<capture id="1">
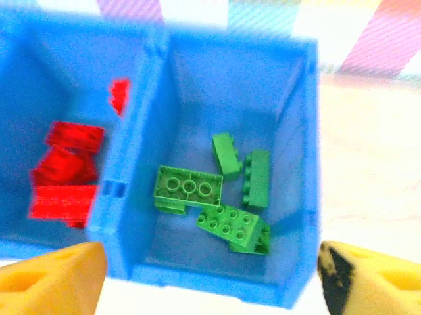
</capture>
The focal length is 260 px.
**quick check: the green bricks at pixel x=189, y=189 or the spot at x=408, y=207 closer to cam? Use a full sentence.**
The nearer to the camera, of the green bricks at pixel x=189, y=189 and the spot at x=408, y=207, is the green bricks at pixel x=189, y=189.

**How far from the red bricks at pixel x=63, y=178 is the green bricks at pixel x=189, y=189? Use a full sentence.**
The real-world distance between the green bricks at pixel x=189, y=189 and the red bricks at pixel x=63, y=178 is approximately 13.4 centimetres.

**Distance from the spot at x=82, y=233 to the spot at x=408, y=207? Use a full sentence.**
Measured in 3D, the distance from the spot at x=408, y=207 to the spot at x=82, y=233 is 37.2 centimetres.

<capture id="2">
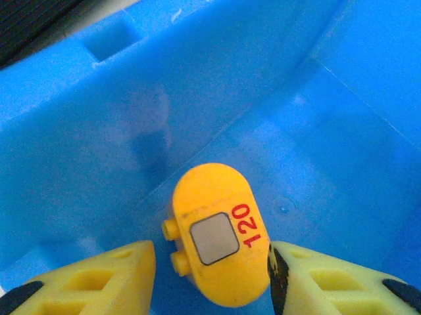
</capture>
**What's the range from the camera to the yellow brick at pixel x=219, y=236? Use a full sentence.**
The range from the camera to the yellow brick at pixel x=219, y=236 is 11.2 centimetres.

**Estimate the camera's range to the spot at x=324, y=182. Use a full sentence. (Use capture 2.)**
The depth of the spot at x=324, y=182 is 17.0 centimetres.

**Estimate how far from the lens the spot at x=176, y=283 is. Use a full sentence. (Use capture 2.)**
From the lens, the spot at x=176, y=283 is about 13.8 centimetres away.

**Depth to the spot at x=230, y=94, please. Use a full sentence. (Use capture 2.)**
The spot at x=230, y=94 sits 13.1 centimetres from the camera.

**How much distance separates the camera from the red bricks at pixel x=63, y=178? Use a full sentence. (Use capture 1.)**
The red bricks at pixel x=63, y=178 lie at roughly 26.8 centimetres from the camera.

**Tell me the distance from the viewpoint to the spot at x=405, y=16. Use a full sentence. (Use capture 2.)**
The distance between the camera and the spot at x=405, y=16 comes out to 14.4 centimetres.

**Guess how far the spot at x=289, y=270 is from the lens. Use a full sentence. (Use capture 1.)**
Relative to the camera, the spot at x=289, y=270 sits at a depth of 19.8 centimetres.

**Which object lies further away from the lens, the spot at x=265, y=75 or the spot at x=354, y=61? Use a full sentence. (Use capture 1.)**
Between the spot at x=265, y=75 and the spot at x=354, y=61, the object deeper in the scene is the spot at x=354, y=61.

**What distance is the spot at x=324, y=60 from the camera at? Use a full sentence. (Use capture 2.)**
The distance between the lens and the spot at x=324, y=60 is 19.4 centimetres.

